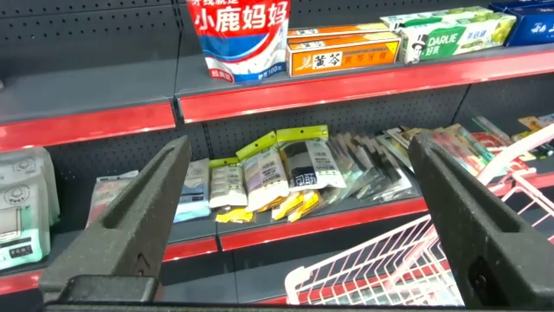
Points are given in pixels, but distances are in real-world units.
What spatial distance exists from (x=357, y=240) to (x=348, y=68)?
82.1 cm

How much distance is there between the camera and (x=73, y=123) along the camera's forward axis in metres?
0.419

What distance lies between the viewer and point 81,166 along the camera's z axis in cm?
84.1

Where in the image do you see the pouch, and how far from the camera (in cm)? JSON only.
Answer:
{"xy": [238, 35], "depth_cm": 40.5}

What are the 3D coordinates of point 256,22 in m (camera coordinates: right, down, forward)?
(-0.025, -0.185, 0.400)

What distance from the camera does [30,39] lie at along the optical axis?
0.607 metres

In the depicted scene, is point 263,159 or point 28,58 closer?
point 28,58

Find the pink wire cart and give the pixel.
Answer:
(389, 269)

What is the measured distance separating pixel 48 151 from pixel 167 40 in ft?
1.635

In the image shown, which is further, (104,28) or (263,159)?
(263,159)

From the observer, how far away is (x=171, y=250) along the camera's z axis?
2.332 feet

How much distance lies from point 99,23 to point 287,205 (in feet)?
1.930

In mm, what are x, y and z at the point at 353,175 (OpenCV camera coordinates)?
(219, 56, 798)

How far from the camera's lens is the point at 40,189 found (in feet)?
2.367

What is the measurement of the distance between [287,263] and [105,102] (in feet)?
2.828

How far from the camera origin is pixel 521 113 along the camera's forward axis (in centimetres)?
104.4

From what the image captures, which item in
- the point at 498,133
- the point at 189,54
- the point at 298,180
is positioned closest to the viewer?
the point at 189,54

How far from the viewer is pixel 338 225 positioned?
0.766 meters

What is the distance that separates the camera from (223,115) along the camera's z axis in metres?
0.447
